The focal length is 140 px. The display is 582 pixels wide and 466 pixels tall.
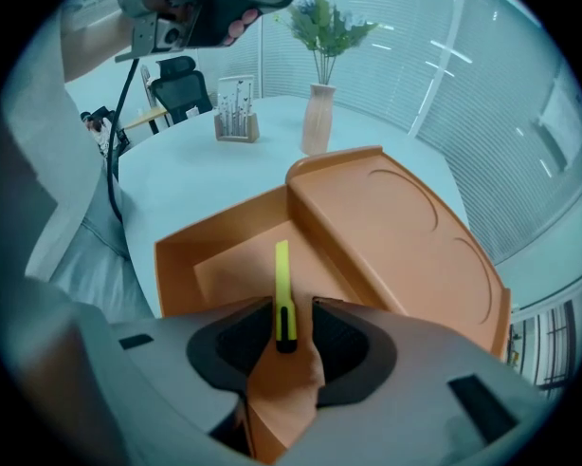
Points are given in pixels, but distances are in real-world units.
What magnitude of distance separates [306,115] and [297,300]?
11.93 inches

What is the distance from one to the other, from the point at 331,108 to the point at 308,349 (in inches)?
13.69

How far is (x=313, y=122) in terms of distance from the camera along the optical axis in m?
0.224

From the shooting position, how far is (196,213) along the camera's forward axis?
184 mm

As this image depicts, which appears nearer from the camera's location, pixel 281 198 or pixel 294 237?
pixel 281 198

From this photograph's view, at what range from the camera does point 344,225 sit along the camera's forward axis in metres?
0.099

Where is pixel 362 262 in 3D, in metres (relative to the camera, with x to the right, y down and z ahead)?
(0.045, 0.019, 0.084)

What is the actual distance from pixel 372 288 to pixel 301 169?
4.22 inches

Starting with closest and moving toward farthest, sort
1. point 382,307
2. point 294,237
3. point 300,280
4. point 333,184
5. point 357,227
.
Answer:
point 382,307 < point 357,227 < point 333,184 < point 300,280 < point 294,237

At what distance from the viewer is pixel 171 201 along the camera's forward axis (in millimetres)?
194

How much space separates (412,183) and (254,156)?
27.6cm

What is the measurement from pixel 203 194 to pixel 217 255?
0.118 m

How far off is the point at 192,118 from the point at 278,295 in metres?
0.785

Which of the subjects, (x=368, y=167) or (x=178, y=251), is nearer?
(x=178, y=251)

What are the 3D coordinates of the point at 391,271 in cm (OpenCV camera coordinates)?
(6.4, 2.6, 8.0)

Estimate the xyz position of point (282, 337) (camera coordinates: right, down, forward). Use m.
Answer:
(-0.007, 0.097, 0.116)

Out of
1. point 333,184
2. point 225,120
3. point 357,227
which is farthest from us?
point 225,120

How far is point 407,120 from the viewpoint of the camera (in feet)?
1.536

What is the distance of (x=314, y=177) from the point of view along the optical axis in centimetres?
12.3

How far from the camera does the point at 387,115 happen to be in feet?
1.696

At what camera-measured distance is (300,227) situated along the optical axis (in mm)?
160

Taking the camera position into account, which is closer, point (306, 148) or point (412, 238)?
point (412, 238)

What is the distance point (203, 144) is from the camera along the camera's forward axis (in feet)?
0.984
